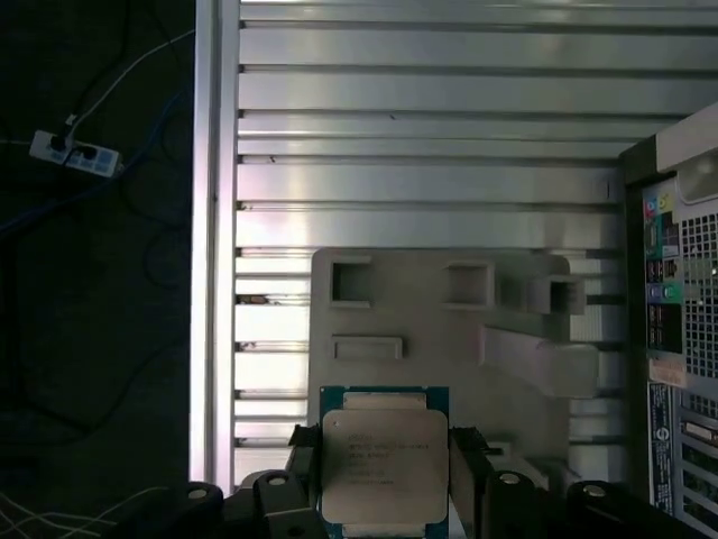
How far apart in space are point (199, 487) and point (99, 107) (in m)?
1.391

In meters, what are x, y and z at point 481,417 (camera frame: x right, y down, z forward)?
(0.102, 0.118, 0.367)

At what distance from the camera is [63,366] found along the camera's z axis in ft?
3.846

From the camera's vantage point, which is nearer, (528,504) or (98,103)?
(528,504)

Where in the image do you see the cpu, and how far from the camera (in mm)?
(384, 463), 145 mm

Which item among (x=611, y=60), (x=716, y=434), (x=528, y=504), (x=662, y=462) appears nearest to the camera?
(x=528, y=504)

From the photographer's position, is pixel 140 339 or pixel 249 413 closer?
pixel 249 413

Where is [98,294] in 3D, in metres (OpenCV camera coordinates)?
(-0.698, 0.053, 1.179)

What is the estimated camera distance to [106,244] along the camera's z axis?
118.3cm

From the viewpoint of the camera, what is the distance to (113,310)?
1.179m

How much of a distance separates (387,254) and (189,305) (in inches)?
37.45

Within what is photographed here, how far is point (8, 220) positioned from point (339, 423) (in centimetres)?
140.0

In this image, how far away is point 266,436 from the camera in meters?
0.369

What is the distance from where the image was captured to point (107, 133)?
120.1 cm

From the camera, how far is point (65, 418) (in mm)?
1171

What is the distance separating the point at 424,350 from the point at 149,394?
1046 millimetres

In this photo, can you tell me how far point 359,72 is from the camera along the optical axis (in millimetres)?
383

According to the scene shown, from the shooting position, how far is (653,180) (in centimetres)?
34.4

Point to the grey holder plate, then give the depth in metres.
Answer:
(449, 326), 0.368 metres
